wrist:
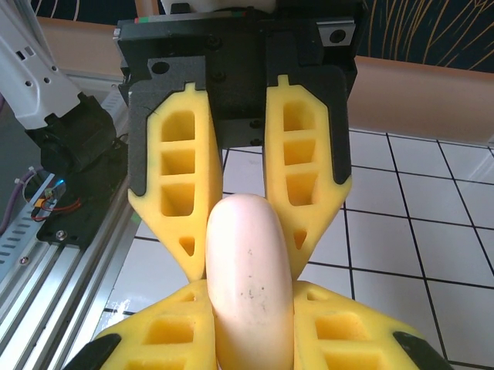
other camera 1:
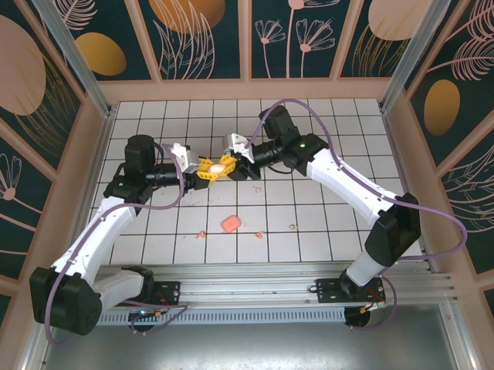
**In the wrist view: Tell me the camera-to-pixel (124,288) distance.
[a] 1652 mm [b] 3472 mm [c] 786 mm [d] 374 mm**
[d] 374 mm

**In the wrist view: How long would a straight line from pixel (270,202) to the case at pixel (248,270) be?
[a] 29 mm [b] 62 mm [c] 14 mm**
[a] 29 mm

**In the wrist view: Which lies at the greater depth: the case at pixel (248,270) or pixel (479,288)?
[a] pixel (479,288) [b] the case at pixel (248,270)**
[a] pixel (479,288)

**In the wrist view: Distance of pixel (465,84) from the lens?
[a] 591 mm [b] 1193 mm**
[a] 591 mm

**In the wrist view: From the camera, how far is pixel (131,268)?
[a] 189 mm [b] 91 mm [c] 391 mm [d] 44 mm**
[c] 391 mm

